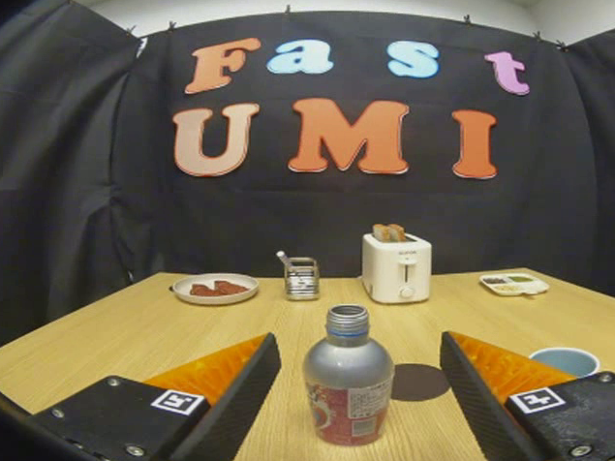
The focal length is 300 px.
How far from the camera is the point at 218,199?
75.9 cm

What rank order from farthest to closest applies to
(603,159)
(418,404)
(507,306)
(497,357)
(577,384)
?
(603,159) > (507,306) > (418,404) > (497,357) > (577,384)

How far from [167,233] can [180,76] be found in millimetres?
626

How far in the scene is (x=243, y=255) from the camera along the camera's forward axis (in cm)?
76.8

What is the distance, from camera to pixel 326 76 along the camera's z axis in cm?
67.7

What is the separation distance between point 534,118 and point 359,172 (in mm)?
604

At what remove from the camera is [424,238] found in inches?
27.65

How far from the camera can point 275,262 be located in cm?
75.9

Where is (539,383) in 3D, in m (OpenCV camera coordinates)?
(0.077, 0.073, 0.063)

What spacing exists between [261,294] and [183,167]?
1.658 ft

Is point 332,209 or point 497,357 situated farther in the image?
point 332,209

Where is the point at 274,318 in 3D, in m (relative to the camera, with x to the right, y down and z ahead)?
(-0.060, 0.182, 0.456)

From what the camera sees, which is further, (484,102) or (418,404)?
(484,102)

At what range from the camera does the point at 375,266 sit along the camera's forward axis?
0.523 meters

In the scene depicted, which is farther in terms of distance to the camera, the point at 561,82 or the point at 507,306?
the point at 561,82

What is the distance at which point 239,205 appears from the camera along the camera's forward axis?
2.468ft

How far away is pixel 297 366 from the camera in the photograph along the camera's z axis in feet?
1.001

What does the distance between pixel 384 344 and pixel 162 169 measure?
2.621ft

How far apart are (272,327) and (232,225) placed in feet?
1.388

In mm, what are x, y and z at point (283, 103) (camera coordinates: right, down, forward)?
(-85, -435, 702)

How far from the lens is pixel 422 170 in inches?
26.87

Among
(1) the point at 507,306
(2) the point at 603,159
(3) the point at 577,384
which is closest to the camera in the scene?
(3) the point at 577,384

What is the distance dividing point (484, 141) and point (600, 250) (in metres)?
0.630
